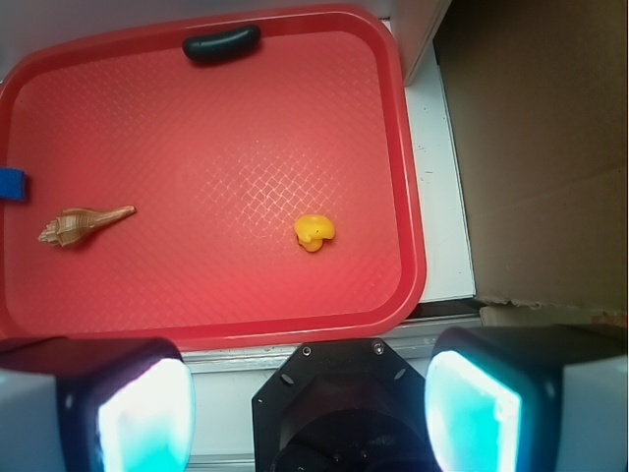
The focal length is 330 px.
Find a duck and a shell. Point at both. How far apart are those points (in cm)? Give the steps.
Duck: at (314, 233), depth ≈ 28.1 cm
Shell: at (84, 224), depth ≈ 28.6 cm
Gap across the image ≈ 20.9 cm
Depth gap = 28.6 − 28.1 = 0.5 cm
Distance = √(gap across the image² + depth gap²) = √(20.9² + 0.5²) = 20.9 cm
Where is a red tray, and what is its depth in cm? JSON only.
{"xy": [198, 118], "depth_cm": 30.7}
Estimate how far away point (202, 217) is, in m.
0.299
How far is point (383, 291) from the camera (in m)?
0.292
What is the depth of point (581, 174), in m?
0.159
